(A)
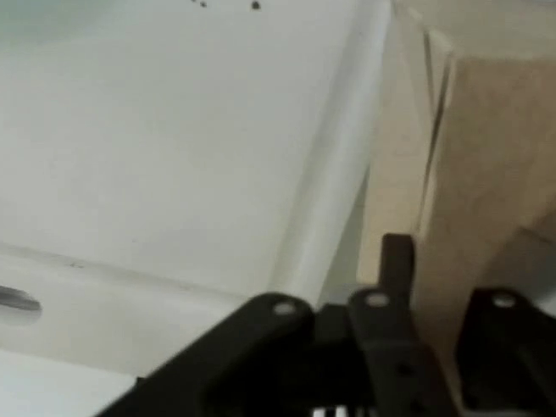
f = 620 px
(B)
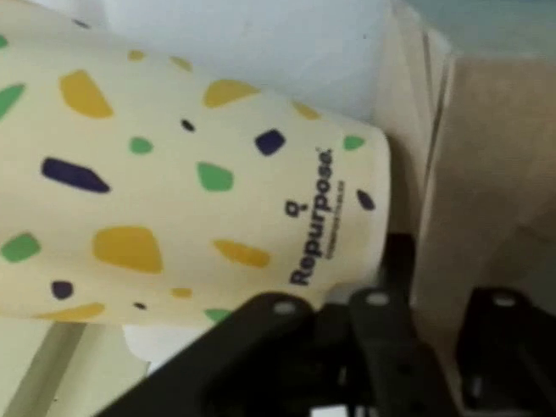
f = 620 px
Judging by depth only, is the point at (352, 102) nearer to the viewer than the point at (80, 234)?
No.
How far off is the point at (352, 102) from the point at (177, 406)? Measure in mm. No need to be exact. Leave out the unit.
117
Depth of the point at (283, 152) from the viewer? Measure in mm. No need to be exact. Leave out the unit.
143
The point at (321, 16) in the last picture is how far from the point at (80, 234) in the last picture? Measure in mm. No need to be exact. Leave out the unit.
91
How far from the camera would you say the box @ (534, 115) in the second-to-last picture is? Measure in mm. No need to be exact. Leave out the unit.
109
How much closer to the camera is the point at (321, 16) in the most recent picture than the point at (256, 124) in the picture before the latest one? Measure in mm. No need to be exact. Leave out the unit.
39
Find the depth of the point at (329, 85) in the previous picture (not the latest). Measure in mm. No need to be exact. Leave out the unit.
205
